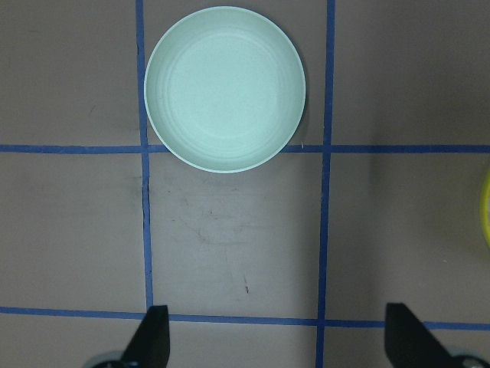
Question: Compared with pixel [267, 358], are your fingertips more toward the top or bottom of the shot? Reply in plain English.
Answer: The fingertips are closer to the top edge than pixel [267, 358].

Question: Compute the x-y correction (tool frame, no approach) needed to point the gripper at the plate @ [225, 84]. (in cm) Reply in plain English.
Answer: Aligning the claw with the plate @ [225, 84] in the gripper's own frame takes 4.0 centimeters left and 15.4 centimeters up.

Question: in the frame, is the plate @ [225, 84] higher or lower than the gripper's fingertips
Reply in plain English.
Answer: In the frame, the plate @ [225, 84] appears higher than the gripper's fingertips.

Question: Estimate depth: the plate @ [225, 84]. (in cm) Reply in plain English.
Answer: The distance between the lens and the plate @ [225, 84] is 45.5 centimeters.

